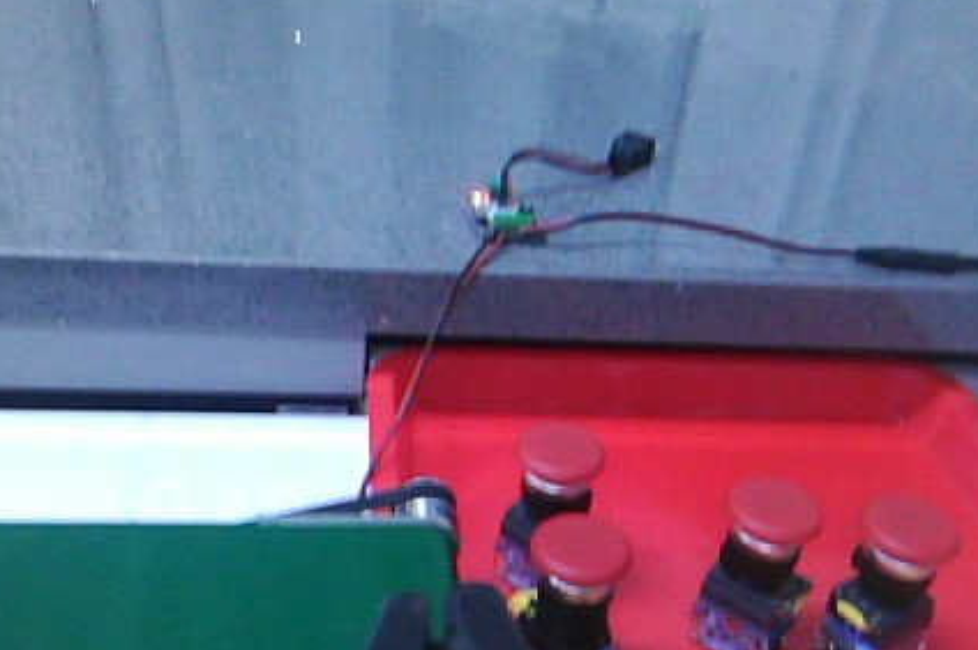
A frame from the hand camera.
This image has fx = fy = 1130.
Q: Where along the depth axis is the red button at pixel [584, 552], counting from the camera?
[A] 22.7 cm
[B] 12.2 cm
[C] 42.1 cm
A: C
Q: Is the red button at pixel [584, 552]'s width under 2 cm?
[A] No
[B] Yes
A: A
